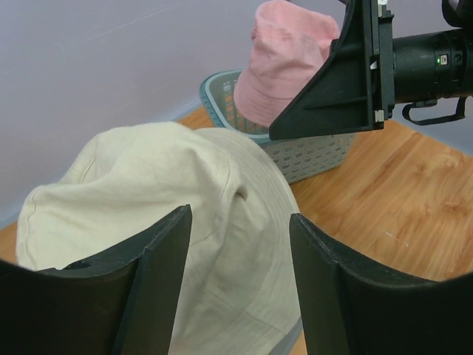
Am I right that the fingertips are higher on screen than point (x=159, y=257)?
yes
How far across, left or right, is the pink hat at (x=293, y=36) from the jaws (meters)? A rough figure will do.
0.06 m to the right
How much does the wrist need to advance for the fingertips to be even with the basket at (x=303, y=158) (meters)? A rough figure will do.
about 0.28 m
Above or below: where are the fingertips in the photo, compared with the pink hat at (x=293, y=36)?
below
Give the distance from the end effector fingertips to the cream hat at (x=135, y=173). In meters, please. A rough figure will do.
about 0.08 m
